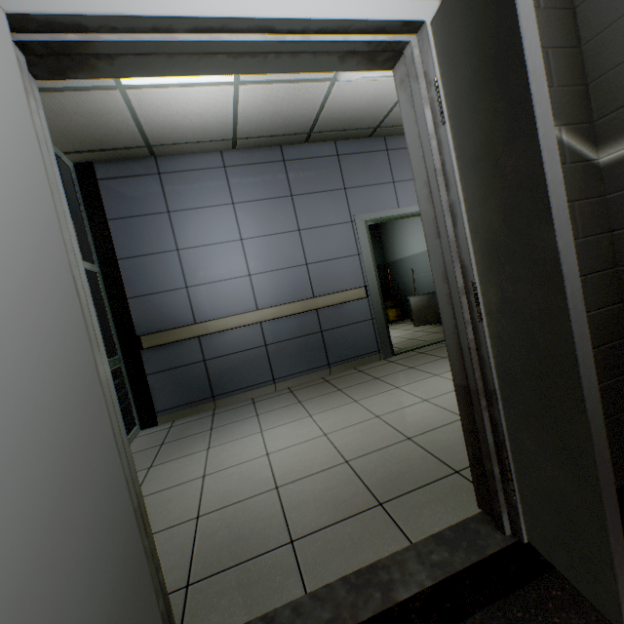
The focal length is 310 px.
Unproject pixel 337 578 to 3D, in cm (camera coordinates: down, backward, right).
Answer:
(112, -131, 11)

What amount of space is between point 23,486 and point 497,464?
1559 millimetres

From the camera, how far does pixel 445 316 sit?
1.44 m

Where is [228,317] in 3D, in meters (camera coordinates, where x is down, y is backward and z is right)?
(0.07, -4.09, -1.09)

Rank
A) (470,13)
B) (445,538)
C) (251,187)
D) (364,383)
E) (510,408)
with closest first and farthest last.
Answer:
(470,13), (510,408), (445,538), (364,383), (251,187)

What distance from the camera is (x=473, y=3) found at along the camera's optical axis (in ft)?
3.13

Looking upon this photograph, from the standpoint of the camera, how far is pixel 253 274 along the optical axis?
4.23 metres

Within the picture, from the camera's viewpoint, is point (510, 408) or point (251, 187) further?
point (251, 187)

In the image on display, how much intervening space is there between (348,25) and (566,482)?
1720 mm

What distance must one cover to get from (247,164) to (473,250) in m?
3.79

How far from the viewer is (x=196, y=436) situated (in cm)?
326

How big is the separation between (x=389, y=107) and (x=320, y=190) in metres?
1.32

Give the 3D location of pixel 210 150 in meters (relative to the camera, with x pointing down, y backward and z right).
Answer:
(-2.10, -4.05, -1.32)

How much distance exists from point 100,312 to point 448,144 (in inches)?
150

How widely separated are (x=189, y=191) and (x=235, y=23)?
3.35 metres

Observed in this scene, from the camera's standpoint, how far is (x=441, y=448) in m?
2.08

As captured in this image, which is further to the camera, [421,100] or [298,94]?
[298,94]

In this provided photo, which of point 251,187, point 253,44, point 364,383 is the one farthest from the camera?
point 251,187

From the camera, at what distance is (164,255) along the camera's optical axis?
3.95 meters

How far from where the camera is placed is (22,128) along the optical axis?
0.79 meters

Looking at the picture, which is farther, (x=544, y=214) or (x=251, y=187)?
(x=251, y=187)

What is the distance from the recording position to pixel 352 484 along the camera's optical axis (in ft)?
6.28

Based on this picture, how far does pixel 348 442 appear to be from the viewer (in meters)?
2.44
